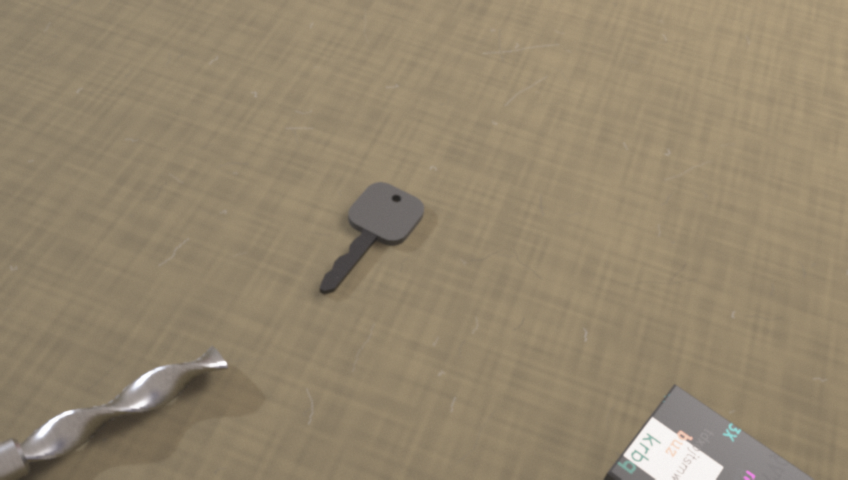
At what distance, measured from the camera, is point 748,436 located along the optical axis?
0.275 metres

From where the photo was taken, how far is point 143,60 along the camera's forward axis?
1.358 ft

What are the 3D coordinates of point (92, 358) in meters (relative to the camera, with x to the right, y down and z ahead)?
(-0.111, 0.040, 0.320)

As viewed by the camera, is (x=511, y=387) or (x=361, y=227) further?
(x=361, y=227)

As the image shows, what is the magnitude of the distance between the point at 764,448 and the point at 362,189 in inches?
7.06

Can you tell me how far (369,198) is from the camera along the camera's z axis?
37.2 cm

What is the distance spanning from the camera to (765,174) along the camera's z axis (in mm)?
406

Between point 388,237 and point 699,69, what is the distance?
182 mm

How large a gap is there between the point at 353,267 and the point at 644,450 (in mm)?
131

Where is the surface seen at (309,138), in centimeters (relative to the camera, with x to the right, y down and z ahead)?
(-4.7, -4.2, 39.4)

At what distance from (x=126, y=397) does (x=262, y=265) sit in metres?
0.072

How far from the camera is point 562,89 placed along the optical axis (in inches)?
16.84

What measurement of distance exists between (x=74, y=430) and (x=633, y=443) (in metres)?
0.168

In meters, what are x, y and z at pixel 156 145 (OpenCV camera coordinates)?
(-0.107, -0.038, 0.383)

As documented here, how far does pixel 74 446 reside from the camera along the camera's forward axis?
296mm

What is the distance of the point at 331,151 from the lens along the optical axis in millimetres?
391

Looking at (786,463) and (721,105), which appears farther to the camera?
(721,105)

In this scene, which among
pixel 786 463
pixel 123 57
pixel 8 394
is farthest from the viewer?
pixel 123 57

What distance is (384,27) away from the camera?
0.443m

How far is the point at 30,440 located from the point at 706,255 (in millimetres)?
250

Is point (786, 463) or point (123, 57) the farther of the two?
point (123, 57)

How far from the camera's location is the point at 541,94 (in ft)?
1.392

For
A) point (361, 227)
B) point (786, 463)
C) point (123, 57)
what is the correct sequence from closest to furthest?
point (786, 463)
point (361, 227)
point (123, 57)
